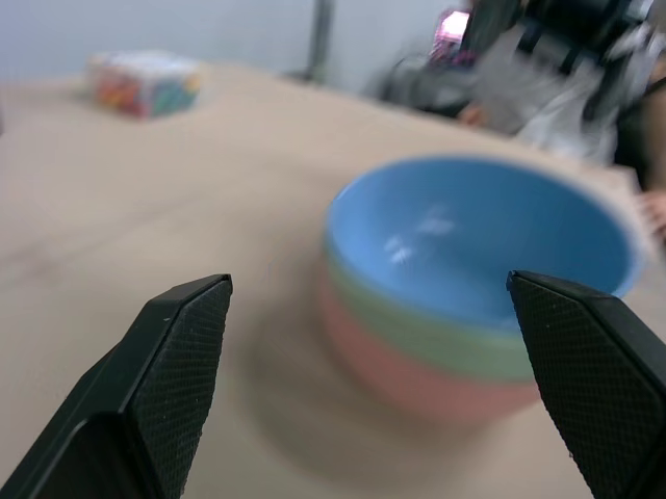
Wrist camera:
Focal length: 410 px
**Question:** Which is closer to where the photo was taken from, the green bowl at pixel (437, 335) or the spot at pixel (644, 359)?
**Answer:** The spot at pixel (644, 359).

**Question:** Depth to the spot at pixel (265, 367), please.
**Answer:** 0.205m.

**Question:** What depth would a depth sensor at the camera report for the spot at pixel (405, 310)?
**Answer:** 0.145m.

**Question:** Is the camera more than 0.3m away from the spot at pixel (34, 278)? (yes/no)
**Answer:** No.

